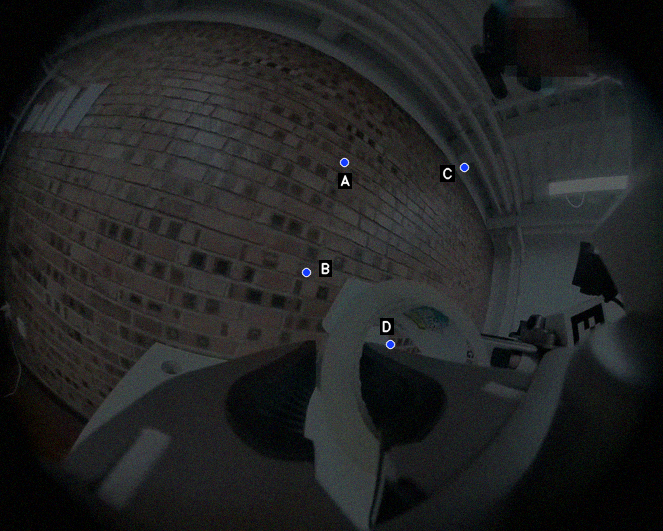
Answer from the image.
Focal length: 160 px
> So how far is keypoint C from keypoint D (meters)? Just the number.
2.019
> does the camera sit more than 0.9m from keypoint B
No
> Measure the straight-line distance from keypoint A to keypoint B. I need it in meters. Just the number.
0.460
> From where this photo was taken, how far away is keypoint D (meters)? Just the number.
0.712
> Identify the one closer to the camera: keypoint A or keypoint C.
keypoint A
